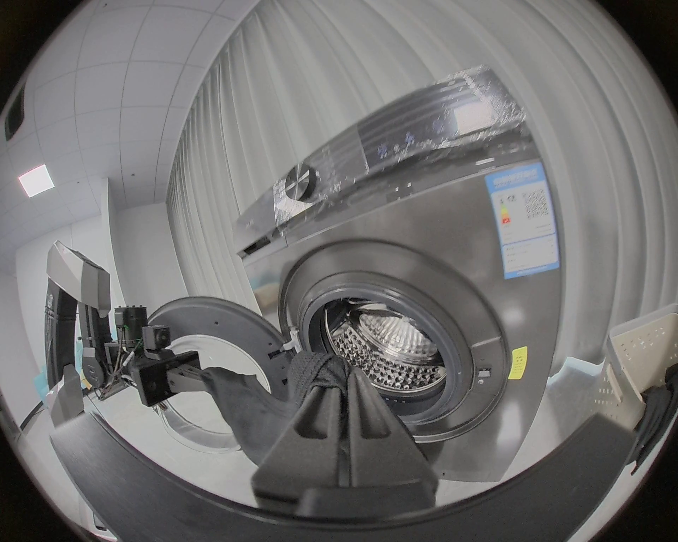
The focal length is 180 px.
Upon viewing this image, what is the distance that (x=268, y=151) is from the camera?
2.690 feet

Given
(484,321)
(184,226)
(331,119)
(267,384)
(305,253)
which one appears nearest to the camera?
(484,321)

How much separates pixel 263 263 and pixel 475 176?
0.41 metres

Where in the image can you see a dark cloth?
[653, 417]

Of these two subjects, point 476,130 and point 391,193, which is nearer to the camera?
point 476,130

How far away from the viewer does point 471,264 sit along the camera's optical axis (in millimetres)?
178

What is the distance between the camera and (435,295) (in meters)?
0.22

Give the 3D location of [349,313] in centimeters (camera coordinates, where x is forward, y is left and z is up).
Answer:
(70.4, -3.7, -16.7)

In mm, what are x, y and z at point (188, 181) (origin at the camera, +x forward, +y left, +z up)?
(1678, 1814, 1066)

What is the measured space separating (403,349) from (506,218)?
527 mm

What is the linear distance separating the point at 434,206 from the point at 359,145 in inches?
4.77

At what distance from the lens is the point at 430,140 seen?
6.10 inches

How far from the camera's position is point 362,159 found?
205 mm

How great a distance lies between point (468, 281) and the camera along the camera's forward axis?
0.607 ft

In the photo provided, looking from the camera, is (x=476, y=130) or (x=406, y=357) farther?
(x=406, y=357)

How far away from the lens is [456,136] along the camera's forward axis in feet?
0.46

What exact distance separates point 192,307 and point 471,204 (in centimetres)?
51.6

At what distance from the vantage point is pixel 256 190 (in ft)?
3.11
